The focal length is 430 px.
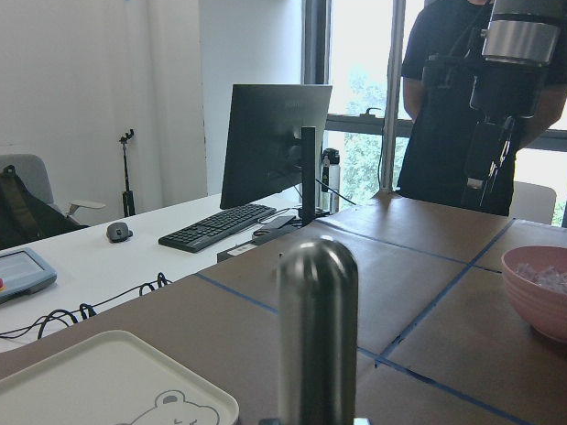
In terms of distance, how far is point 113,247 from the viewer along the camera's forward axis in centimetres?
121.6

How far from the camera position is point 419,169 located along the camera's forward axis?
4.612ft

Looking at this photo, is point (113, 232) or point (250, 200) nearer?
point (250, 200)

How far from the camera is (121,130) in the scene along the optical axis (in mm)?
2733

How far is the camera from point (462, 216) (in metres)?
1.193

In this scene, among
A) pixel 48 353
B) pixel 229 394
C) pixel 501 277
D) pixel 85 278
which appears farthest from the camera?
pixel 85 278

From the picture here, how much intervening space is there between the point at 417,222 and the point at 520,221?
0.284 m

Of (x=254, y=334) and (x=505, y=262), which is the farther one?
(x=505, y=262)

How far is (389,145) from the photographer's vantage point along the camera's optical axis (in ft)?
4.357

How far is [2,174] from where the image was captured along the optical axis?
179.3 cm

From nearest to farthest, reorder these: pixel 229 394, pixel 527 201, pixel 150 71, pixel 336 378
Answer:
pixel 336 378, pixel 229 394, pixel 527 201, pixel 150 71

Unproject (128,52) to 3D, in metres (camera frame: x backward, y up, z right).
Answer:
(-2.531, 0.946, -0.916)

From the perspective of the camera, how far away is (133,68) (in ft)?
8.333

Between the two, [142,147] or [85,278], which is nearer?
[85,278]

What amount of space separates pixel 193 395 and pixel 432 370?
1.006ft

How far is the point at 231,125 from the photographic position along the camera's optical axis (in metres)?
1.016

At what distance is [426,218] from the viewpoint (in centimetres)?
117.2

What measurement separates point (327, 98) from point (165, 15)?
1.521 m

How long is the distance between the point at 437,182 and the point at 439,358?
892 millimetres

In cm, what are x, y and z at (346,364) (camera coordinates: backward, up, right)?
(-10.7, -3.8, 1.6)

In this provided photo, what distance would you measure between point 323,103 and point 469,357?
0.975 meters

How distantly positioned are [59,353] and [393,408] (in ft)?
1.425

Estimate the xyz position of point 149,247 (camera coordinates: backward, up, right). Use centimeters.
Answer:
(-121.7, -10.1, -38.1)
